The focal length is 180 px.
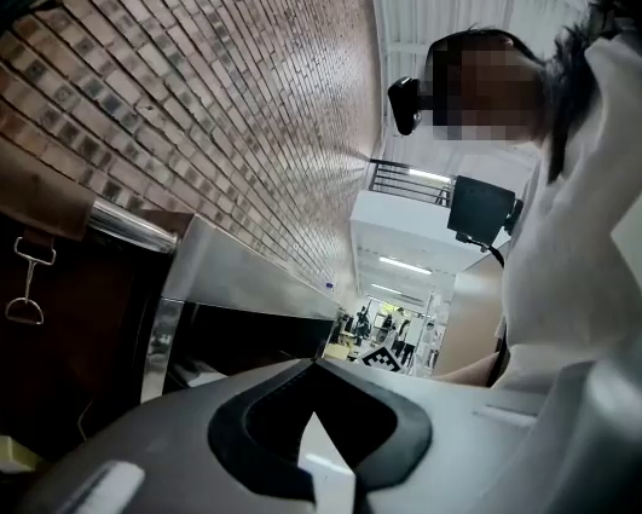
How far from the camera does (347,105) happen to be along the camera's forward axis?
62.42 inches

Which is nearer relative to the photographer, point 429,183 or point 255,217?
point 255,217

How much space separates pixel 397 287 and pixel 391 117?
13.869 feet

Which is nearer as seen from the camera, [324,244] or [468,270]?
[468,270]

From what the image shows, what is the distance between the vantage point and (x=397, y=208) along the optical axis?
106.99 inches

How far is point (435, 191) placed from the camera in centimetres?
302.5

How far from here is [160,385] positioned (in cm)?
11.8

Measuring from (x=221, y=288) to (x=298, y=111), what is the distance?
46.07 inches

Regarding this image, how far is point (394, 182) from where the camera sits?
324.0 cm

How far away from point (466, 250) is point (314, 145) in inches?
100.12

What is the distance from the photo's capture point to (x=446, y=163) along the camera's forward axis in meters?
4.013

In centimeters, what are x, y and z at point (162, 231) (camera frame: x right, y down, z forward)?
(-13.4, -2.4, 12.5)

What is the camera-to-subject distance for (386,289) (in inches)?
196.98

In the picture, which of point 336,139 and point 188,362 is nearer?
point 188,362

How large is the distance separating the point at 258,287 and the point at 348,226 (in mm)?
2779

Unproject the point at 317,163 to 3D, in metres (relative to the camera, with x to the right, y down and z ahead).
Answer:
(-0.022, -0.726, 1.351)

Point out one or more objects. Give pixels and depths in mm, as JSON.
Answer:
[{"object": "brick wall", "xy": [221, 108], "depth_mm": 514}]

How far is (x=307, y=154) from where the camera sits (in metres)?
1.175
